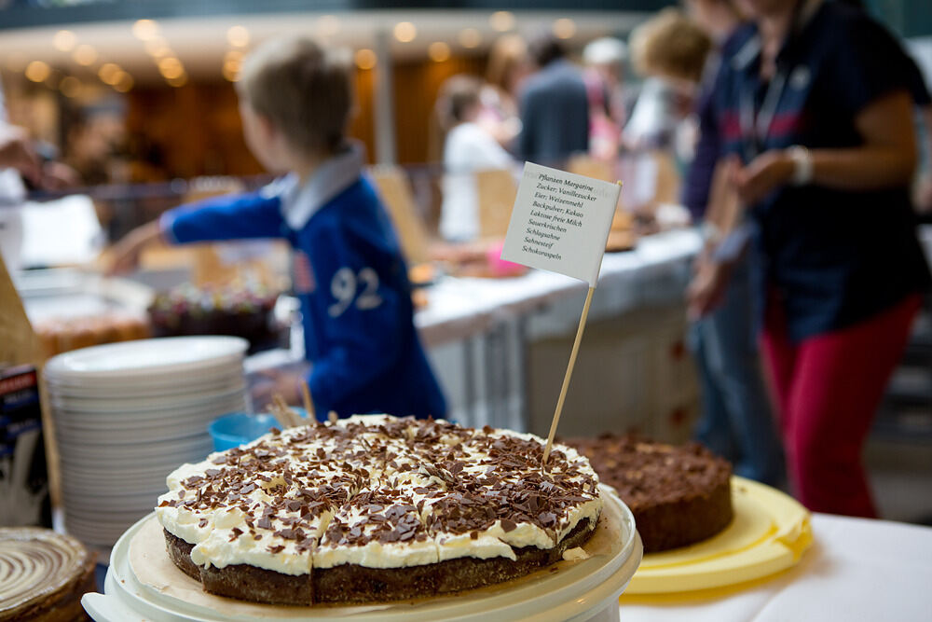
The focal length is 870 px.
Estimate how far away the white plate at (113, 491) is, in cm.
128.7
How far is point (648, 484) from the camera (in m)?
1.255
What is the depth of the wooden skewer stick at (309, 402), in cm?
127.6
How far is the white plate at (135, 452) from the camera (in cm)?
128.6
